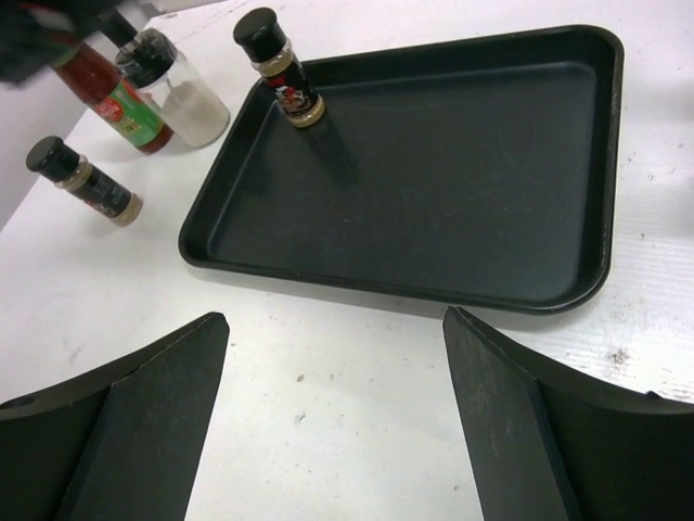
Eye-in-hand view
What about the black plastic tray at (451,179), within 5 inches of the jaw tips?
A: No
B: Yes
A
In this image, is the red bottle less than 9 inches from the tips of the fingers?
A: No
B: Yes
A
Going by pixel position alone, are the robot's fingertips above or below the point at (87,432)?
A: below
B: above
B
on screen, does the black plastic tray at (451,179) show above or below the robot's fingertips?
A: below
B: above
B
